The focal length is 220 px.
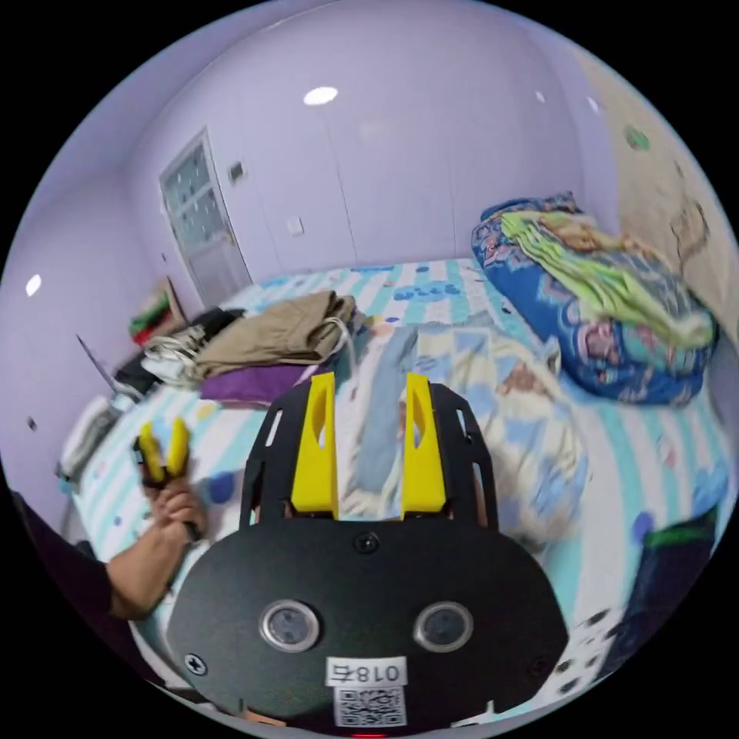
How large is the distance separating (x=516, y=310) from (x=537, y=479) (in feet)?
1.80

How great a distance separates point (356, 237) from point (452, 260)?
565 mm

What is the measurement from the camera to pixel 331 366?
475 millimetres

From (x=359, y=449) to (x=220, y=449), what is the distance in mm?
323

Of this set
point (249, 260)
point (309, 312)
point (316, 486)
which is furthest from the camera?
point (249, 260)

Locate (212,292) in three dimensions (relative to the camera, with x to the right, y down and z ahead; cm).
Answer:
(-154.3, -81.6, 168.2)

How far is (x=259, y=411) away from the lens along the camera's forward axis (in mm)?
444

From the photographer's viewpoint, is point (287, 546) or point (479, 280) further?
point (479, 280)

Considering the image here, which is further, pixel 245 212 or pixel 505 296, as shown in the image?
pixel 245 212

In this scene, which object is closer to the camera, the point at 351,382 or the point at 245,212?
the point at 351,382

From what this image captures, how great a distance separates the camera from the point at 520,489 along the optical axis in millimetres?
213

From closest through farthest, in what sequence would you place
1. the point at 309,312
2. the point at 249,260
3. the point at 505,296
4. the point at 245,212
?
the point at 309,312, the point at 505,296, the point at 245,212, the point at 249,260

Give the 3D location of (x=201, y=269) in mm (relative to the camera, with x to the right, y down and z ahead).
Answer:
(-1602, -1011, 1526)

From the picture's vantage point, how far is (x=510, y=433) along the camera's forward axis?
256 mm

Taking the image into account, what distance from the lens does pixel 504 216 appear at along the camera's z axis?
68.6 centimetres

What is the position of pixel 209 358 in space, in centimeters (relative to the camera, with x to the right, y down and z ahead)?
(-40.6, -4.6, 45.8)

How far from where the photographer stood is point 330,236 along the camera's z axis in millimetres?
1155

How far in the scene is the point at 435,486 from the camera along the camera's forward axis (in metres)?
0.06

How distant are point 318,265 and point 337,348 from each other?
3.699 ft

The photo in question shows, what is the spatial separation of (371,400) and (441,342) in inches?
8.14

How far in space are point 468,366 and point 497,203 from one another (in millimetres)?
1072

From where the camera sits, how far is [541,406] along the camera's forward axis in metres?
0.27

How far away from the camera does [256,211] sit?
1105 millimetres
